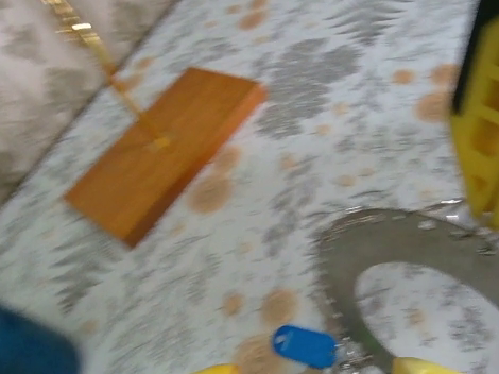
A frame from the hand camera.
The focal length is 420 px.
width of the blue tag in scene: 2 centimeters
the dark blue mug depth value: 27 centimeters
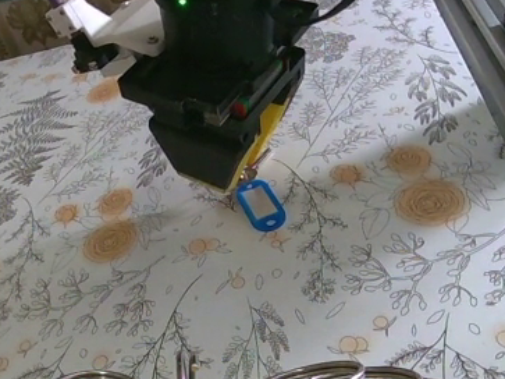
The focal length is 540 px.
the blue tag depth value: 35 centimeters
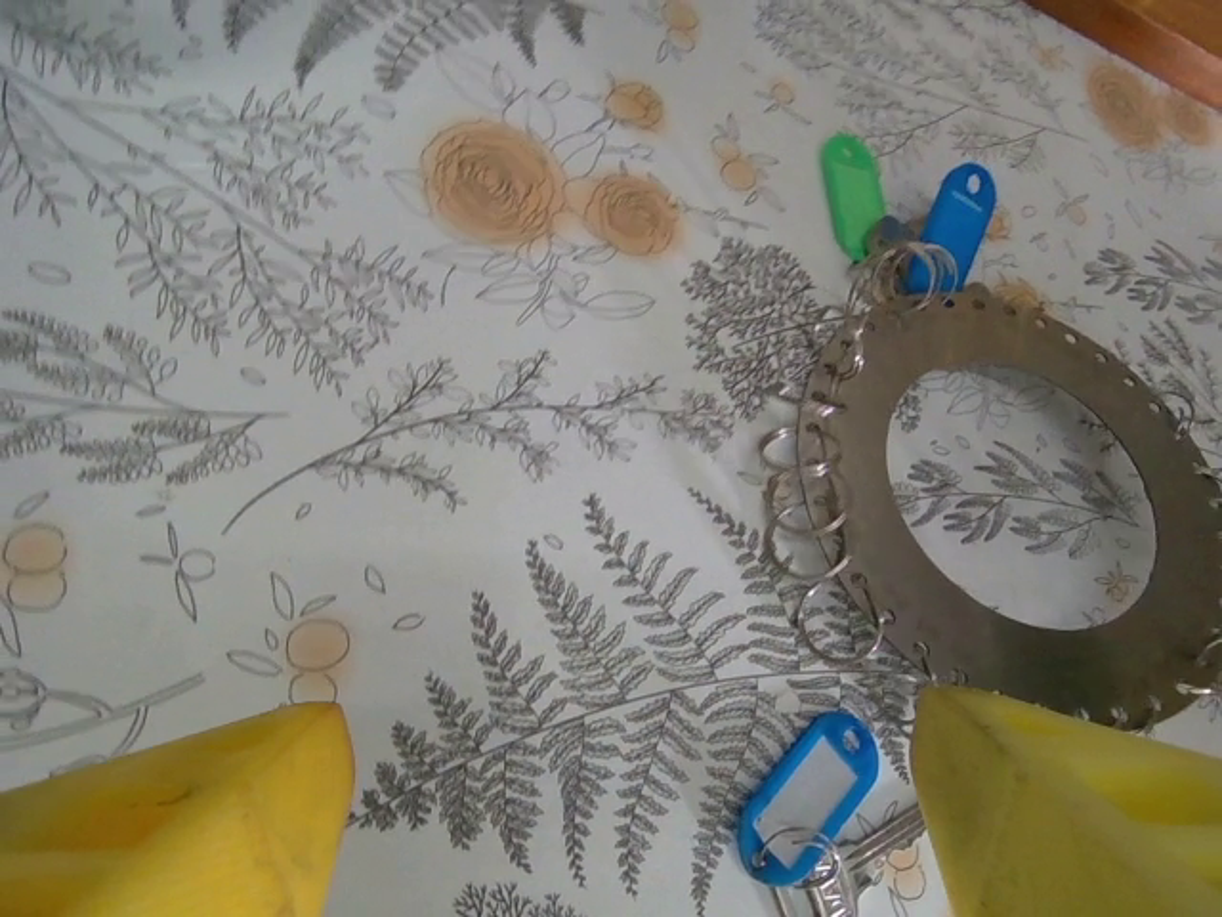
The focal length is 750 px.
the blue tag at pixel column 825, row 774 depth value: 19 centimeters
